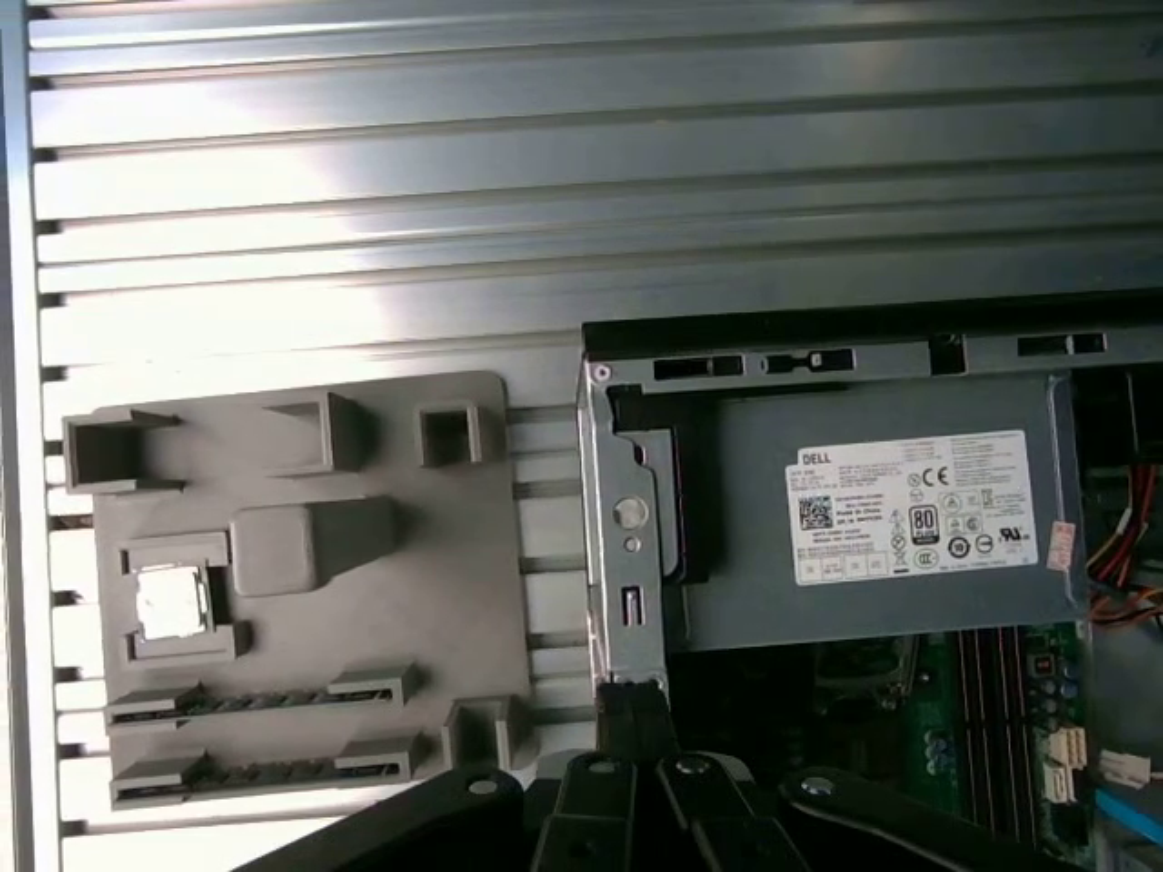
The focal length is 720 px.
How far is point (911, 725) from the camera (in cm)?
36.1
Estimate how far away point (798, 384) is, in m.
0.216
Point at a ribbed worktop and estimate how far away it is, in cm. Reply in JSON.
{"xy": [547, 184], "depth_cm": 38.8}
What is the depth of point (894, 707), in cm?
36.0
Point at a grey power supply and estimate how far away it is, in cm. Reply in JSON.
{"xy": [873, 529], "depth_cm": 22.4}
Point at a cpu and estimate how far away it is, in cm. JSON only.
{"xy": [171, 604], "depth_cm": 35.9}
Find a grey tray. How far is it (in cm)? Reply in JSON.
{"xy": [457, 600], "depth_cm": 37.3}
